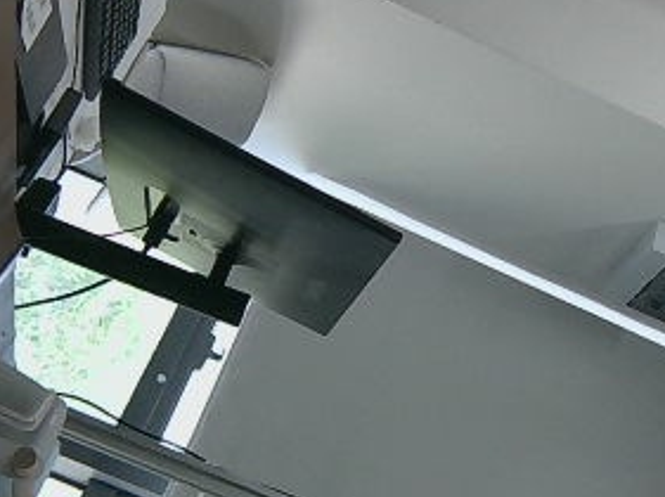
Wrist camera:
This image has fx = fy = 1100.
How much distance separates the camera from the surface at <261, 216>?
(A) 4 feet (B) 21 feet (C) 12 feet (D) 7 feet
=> (A) 4 feet
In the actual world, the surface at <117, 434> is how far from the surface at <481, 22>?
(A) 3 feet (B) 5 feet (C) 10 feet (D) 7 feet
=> (B) 5 feet
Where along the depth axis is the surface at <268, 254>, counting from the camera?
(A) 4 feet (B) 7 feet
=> (A) 4 feet
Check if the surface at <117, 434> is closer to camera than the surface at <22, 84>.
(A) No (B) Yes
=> (A) No
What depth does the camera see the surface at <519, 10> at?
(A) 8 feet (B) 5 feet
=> (A) 8 feet
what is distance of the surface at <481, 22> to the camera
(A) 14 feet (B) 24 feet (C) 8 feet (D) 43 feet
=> (C) 8 feet
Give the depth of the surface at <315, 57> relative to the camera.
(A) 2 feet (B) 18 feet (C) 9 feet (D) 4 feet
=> (C) 9 feet
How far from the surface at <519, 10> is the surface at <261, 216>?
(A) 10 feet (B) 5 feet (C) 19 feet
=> (B) 5 feet
